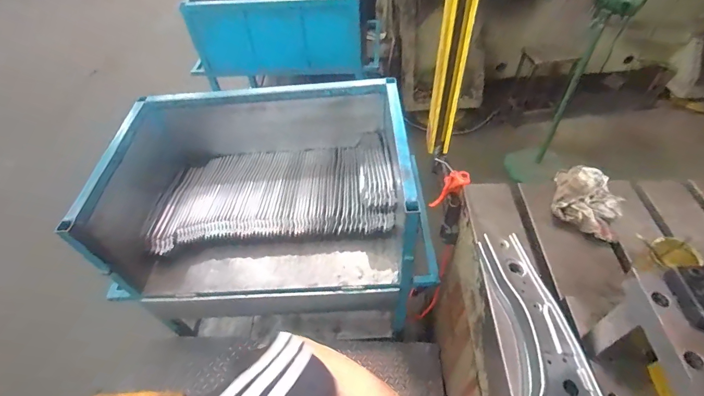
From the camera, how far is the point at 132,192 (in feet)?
4.357

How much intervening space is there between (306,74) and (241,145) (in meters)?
0.962

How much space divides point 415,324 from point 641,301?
4.120 feet

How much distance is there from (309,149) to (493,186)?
898 millimetres

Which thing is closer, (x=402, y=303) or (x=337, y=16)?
(x=402, y=303)

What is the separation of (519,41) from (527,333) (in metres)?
2.358

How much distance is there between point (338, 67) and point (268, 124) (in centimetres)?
89.4

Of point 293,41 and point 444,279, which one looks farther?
point 293,41

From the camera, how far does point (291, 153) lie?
62.50 inches

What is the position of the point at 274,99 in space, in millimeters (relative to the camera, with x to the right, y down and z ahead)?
(-315, -399, 1449)

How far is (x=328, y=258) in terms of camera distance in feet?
4.349

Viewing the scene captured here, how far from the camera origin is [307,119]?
4.942 feet

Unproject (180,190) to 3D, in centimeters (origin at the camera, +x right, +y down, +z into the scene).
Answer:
(-69.6, -2.8, 144.8)

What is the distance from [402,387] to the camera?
1.334 m

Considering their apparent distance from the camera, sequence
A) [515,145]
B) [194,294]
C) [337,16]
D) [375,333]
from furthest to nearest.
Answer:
[515,145]
[337,16]
[375,333]
[194,294]

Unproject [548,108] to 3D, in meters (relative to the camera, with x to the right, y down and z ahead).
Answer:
(1.391, -0.637, 2.576)

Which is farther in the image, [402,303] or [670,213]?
[402,303]

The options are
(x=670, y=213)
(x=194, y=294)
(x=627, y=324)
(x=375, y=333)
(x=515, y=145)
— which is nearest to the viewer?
(x=627, y=324)

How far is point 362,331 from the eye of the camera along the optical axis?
5.634 ft

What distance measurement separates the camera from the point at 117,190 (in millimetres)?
1273

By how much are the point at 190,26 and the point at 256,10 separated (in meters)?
0.383

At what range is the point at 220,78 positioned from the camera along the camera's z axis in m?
2.330

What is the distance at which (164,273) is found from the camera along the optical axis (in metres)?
1.313
